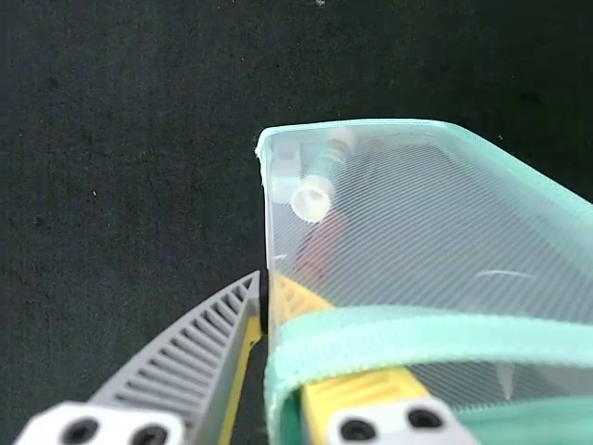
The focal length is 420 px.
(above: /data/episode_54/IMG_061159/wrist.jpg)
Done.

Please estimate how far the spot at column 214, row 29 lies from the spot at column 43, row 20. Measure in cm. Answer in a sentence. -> A straight line from the spot at column 214, row 29 to the spot at column 43, row 20 would be 10.9 centimeters long.
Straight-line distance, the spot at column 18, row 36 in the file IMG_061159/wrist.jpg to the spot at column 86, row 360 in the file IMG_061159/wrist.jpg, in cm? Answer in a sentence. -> The spot at column 86, row 360 in the file IMG_061159/wrist.jpg lies at a distance from the spot at column 18, row 36 in the file IMG_061159/wrist.jpg of about 21.1 centimeters.
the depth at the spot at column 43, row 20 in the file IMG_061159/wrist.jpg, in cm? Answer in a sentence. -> The depth at the spot at column 43, row 20 in the file IMG_061159/wrist.jpg is 26.7 centimeters.
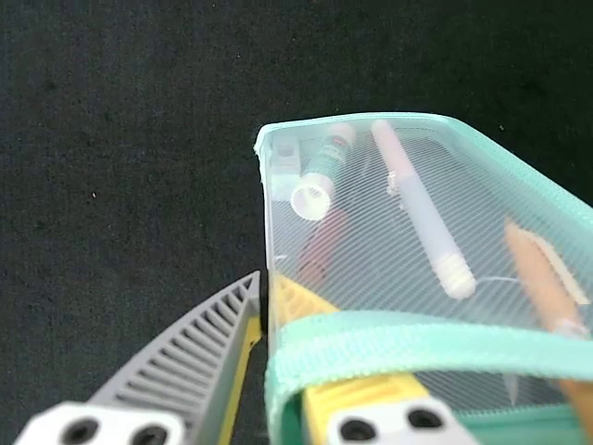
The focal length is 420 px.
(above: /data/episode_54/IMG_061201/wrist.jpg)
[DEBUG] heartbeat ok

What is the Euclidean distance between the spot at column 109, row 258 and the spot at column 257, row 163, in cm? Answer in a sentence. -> The actual distance between the spot at column 109, row 258 and the spot at column 257, row 163 is close to 11.3 centimeters.
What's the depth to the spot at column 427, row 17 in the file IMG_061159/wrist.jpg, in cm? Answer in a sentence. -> The distance between the lens and the spot at column 427, row 17 in the file IMG_061159/wrist.jpg is 26.7 centimeters.
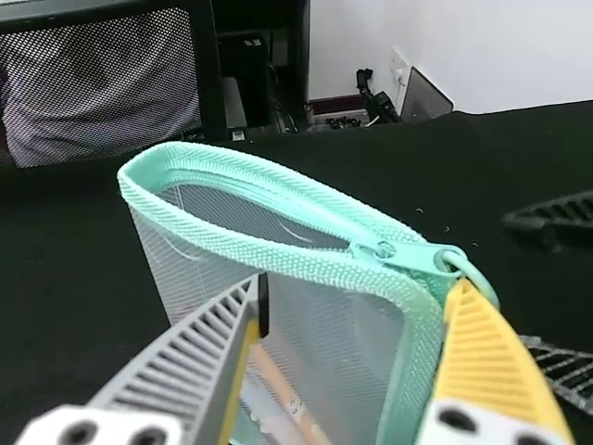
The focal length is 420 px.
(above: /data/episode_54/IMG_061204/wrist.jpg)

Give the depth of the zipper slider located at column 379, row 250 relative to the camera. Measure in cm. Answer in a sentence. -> From the viewpoint of this photo, the zipper slider located at column 379, row 250 is 11.6 centimeters away.
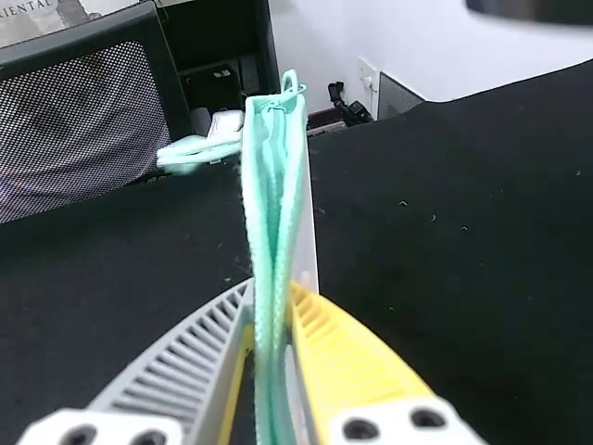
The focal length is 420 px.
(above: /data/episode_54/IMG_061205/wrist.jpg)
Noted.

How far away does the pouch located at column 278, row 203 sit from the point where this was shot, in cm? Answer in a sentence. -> The pouch located at column 278, row 203 has a depth from the camera of 13.2 centimeters.
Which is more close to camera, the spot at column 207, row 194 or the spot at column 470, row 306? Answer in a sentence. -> Looking at the spot at column 207, row 194 and the spot at column 470, row 306, the camera sits closer to the spot at column 470, row 306.
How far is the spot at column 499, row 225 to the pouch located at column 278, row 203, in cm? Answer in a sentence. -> A string stretched from the spot at column 499, row 225 to the pouch located at column 278, row 203 would measure 31.4 centimeters.
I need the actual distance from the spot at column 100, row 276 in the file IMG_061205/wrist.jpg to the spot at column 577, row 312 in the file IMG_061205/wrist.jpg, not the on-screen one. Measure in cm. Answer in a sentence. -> The vector from the spot at column 100, row 276 in the file IMG_061205/wrist.jpg to the spot at column 577, row 312 in the file IMG_061205/wrist.jpg has a length of 39.6 centimeters.
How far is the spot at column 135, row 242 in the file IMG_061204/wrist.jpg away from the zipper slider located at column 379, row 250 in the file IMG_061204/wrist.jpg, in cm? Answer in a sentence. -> The direct distance between the spot at column 135, row 242 in the file IMG_061204/wrist.jpg and the zipper slider located at column 379, row 250 in the file IMG_061204/wrist.jpg works out to 32.5 centimeters.
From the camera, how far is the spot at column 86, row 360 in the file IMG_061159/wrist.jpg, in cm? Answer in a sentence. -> Along the camera's viewing axis, the spot at column 86, row 360 in the file IMG_061159/wrist.jpg is 27.4 centimeters out.
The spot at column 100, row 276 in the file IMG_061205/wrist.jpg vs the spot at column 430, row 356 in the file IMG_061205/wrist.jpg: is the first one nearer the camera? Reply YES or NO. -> NO.
